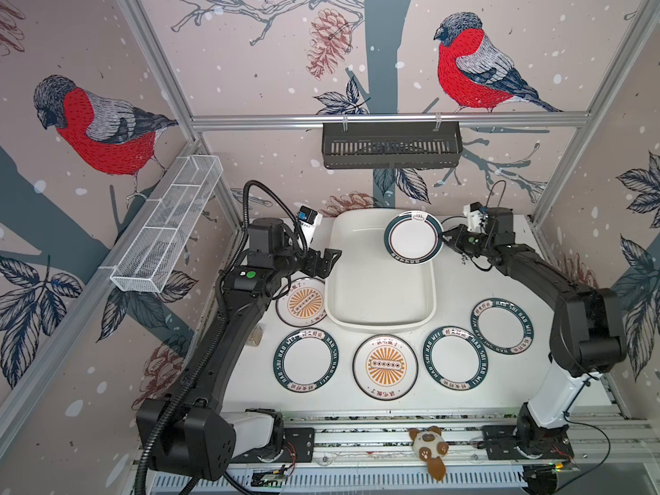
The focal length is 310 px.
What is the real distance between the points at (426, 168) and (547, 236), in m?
0.56
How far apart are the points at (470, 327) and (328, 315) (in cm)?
42.2
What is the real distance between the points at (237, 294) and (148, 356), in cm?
48.9
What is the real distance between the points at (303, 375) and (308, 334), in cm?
11.6
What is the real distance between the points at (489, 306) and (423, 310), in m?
0.21
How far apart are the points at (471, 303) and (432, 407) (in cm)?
33.2
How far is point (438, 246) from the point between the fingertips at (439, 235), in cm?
3.9
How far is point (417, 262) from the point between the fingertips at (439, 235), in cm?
10.9
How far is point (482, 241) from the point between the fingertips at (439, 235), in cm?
15.8
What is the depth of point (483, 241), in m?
0.80
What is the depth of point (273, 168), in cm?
109.6
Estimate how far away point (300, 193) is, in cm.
118.4
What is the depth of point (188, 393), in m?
0.40
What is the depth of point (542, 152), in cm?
105.5
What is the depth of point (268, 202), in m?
1.22
